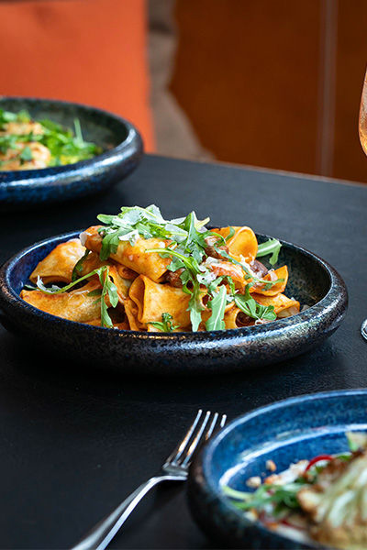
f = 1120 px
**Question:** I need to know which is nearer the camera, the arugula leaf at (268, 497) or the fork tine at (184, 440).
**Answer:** the arugula leaf

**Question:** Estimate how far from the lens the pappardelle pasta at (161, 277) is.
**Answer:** about 29.8 inches

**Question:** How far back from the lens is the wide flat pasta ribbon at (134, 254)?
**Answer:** about 29.4 inches

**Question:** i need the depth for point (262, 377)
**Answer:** about 28.6 inches

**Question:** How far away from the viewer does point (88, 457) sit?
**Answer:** about 25.4 inches

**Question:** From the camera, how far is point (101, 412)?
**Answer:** about 27.1 inches

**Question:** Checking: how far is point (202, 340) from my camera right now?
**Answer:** about 26.7 inches

